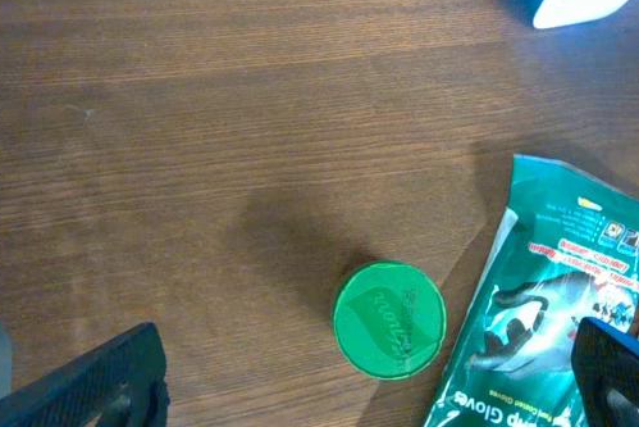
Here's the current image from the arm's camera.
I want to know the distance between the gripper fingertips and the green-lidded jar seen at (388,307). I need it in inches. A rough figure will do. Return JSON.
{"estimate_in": 6}
